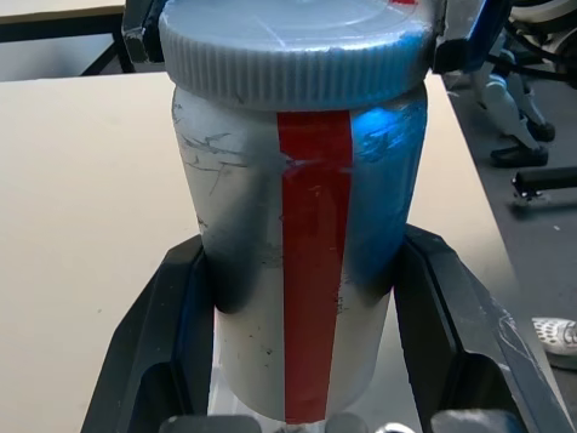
Based on this photo, what's the distance between the bottle at [297, 263] and the spot at pixel [228, 0]? Roughly is fine. Straight line: 5 centimeters.
How far into the scene is the bottle at [297, 263], counting from the camera? Roughly is fine. The bottle at [297, 263] sits about 10 centimeters away.
What's nearer the camera in this picture, the spot at pixel [194, 432] or the spot at pixel [228, 0]? the spot at pixel [194, 432]
If I'm looking through this camera, how far away is the spot at pixel [306, 306]? Roughly is fine. Around 11 centimeters.
How far away from the viewer does the spot at pixel [325, 135] sit? Roughly is fine. It's 8 centimeters away.
